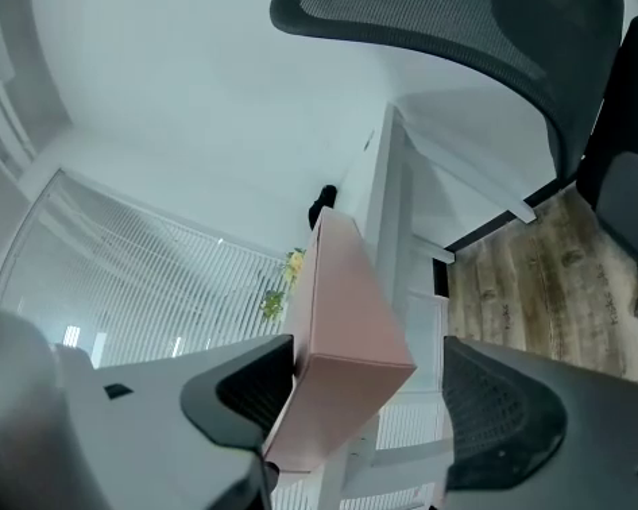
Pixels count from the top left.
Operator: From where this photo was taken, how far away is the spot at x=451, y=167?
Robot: 531 mm
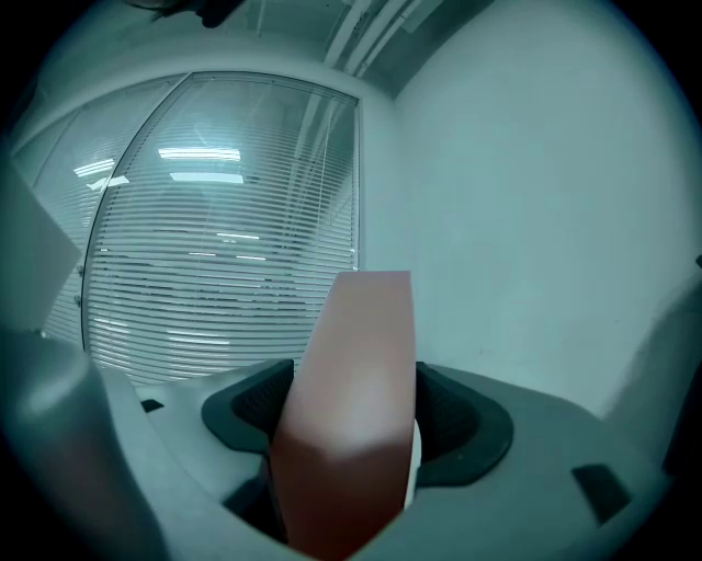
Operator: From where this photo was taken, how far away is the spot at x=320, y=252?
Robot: 606 mm
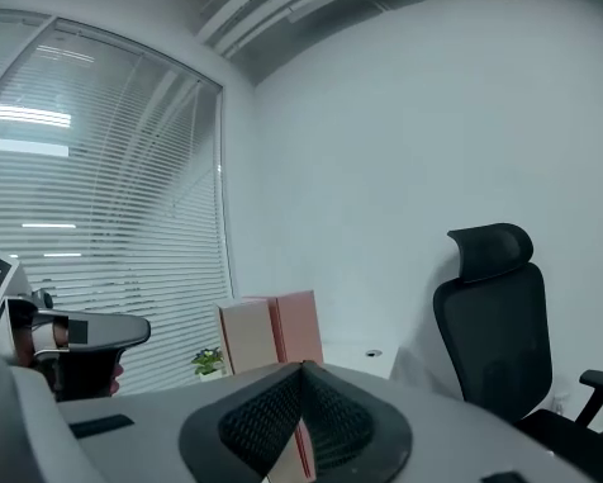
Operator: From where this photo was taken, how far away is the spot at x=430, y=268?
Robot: 663 mm
